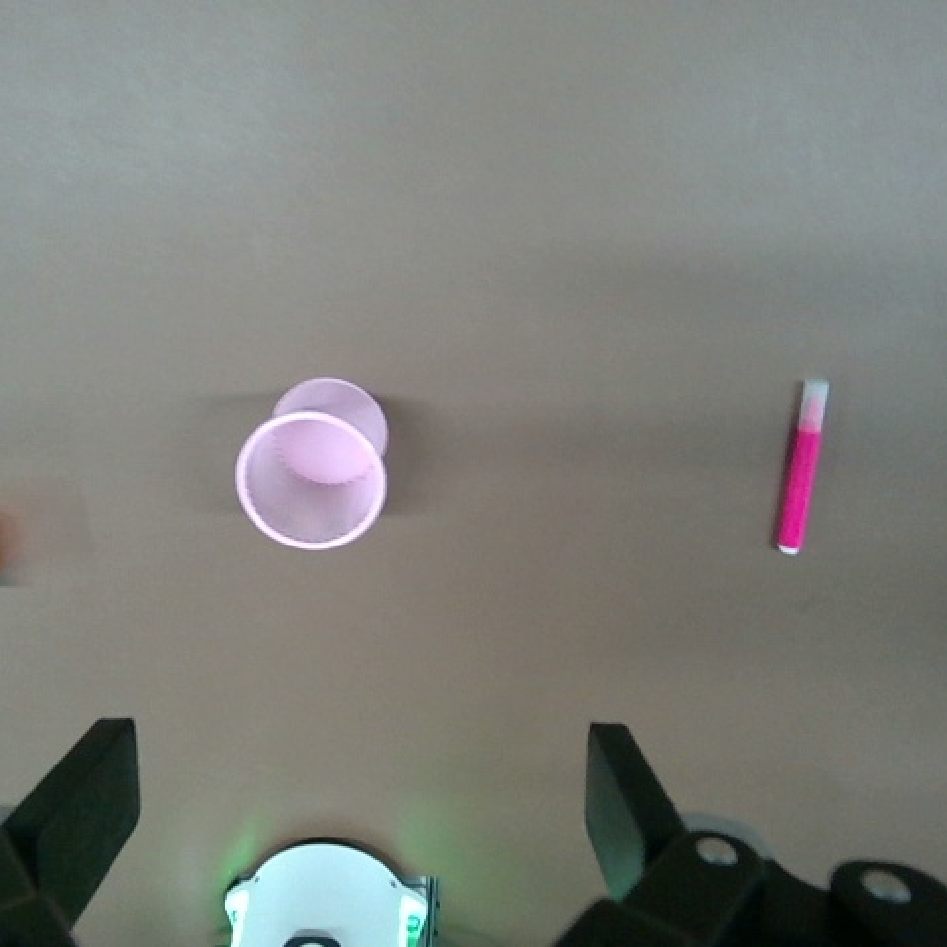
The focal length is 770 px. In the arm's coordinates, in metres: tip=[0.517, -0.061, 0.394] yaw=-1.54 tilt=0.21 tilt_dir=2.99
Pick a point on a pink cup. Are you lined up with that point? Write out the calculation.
Pink cup: at (310, 466)
Where the gripper would land: (416, 403)
Offset right in the image ≈ -0.078 m
Offset up in the image ≈ -0.045 m
Image right, in the arm's axes = (cos(yaw), sin(yaw)) = (cos(-1.54), sin(-1.54)) = (0.031, -1.000)
Image up, in the arm's axes = (-sin(yaw), cos(yaw)) = (1.000, 0.031)
Move = offset right × image right + offset up × image up = -0.078 × (0.031, -1.000) + (-0.045) × (1.000, 0.031) = (-0.047, 0.077) m
New position = tip + move = (0.517, -0.061) + (-0.047, 0.077) = (0.470, 0.016) m
Distance to move = √((-0.047)² + 0.077²) = 0.090 m
Lined up (within 0.02 m)? 0.090 ≥ 0.02, so no
